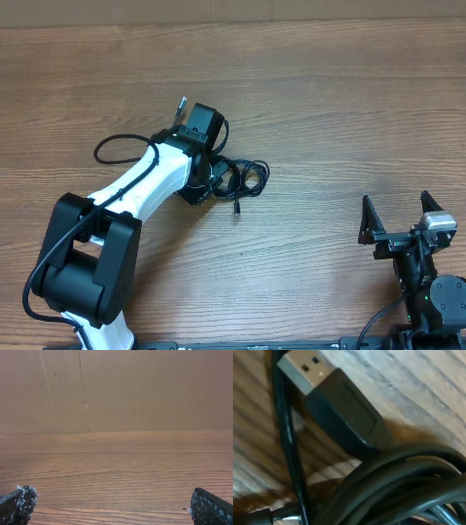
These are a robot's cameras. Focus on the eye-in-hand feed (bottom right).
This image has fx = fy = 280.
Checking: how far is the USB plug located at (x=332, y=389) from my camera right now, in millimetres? 83 mm
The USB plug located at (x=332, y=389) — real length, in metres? 0.041 m
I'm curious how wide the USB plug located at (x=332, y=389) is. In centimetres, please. 1.7 cm
